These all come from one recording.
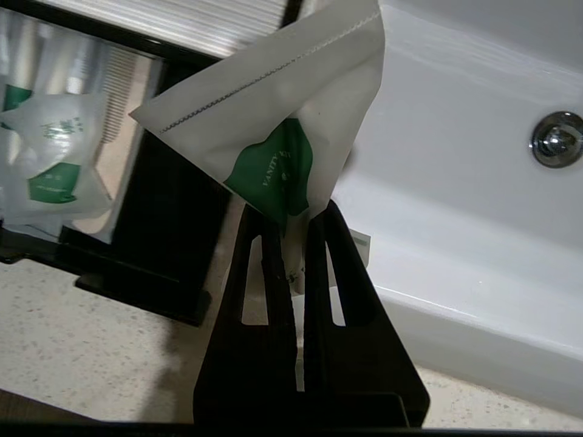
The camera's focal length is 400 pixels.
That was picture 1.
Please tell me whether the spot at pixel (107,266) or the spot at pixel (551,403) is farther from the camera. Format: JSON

{"estimate": "spot at pixel (551,403)"}

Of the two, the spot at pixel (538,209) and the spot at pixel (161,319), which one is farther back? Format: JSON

{"estimate": "spot at pixel (538,209)"}

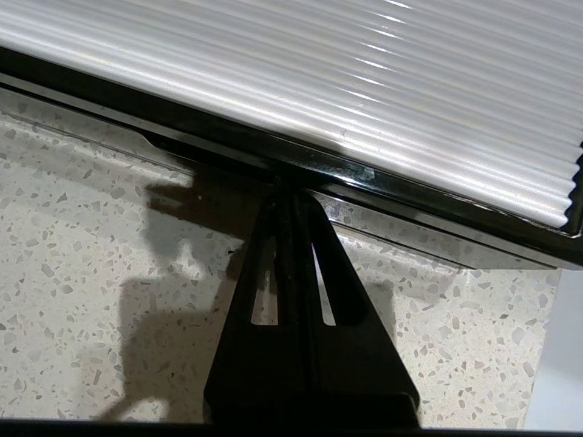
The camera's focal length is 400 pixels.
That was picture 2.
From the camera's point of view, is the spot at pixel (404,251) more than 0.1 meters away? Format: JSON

{"estimate": true}

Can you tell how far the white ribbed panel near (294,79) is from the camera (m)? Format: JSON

{"estimate_m": 0.110}

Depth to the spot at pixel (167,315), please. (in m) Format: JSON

{"estimate_m": 0.165}

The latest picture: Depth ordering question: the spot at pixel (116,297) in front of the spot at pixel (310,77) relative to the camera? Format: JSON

{"estimate": false}

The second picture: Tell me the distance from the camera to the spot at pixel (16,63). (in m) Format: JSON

{"estimate_m": 0.103}

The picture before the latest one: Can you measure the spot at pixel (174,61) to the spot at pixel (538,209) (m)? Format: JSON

{"estimate_m": 0.364}

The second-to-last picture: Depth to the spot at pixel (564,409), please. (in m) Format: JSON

{"estimate_m": 0.316}

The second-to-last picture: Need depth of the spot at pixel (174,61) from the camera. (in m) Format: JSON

{"estimate_m": 0.235}

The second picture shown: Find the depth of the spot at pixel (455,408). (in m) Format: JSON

{"estimate_m": 0.168}

